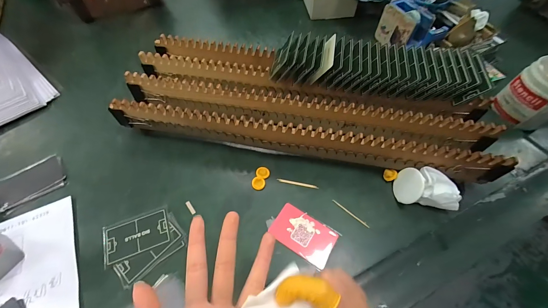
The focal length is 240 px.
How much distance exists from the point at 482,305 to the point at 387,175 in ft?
3.14

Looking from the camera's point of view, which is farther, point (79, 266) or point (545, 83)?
point (545, 83)

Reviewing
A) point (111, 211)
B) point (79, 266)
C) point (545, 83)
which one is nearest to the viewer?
point (79, 266)

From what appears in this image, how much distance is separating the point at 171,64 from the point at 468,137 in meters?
0.49

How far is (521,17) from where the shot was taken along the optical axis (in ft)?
2.08

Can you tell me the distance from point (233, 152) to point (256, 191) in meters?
0.08

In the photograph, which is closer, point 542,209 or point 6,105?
point 542,209

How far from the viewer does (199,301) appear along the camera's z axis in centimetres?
20.3

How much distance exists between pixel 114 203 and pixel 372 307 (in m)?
0.38

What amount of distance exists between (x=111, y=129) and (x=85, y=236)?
0.612ft

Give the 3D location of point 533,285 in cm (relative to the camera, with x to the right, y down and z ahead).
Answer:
(103.4, 52.4, 97.5)

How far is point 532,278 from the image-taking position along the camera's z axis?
3.196ft

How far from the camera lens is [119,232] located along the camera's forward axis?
339 mm

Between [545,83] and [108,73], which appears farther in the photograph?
[108,73]

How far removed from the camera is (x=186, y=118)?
0.37 meters

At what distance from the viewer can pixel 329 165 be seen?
398 mm

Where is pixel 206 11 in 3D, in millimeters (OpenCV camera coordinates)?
(-179, -378, 651)

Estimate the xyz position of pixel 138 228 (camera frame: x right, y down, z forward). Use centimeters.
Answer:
(-18.9, 10.4, 34.2)

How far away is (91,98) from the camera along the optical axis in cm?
47.1

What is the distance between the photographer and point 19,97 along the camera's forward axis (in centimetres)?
44.8

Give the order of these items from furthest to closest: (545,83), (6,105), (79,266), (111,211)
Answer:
(6,105) > (545,83) > (111,211) > (79,266)

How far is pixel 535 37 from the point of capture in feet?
1.89

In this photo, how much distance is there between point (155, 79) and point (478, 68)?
19.75 inches
